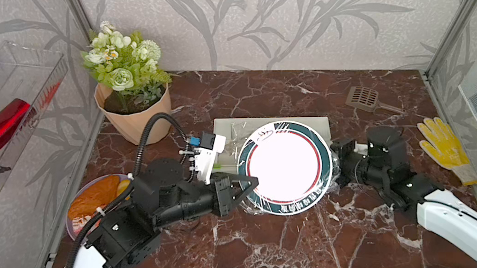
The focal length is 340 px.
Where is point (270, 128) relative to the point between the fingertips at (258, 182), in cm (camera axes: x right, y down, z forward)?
2.3, -10.4, -0.7
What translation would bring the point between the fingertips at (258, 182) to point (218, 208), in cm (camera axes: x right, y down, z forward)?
-6.6, 2.2, -8.5
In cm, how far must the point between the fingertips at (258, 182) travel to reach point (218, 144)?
11.2
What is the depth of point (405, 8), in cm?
107.6
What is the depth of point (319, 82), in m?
1.21
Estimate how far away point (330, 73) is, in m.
1.24
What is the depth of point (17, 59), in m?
0.80
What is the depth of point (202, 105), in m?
1.14
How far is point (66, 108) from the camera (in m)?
1.01
